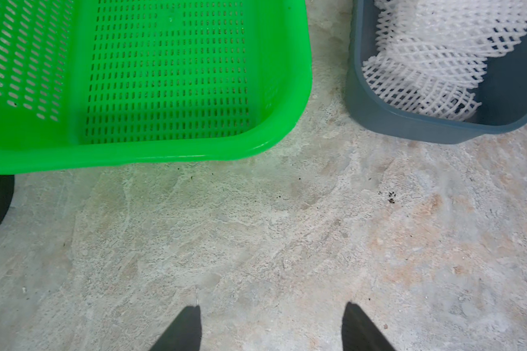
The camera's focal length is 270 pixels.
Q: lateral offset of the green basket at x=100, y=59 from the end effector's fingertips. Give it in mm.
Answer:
188 millimeters left
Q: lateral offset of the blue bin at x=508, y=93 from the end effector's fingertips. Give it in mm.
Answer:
219 millimeters right
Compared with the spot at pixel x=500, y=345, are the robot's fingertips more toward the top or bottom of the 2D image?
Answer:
Top
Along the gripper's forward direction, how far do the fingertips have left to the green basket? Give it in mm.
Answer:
About 245 millimeters
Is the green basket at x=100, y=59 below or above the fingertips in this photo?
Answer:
Above
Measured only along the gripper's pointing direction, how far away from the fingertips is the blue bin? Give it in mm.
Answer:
About 187 millimeters
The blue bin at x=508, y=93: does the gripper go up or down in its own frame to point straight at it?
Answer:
Up
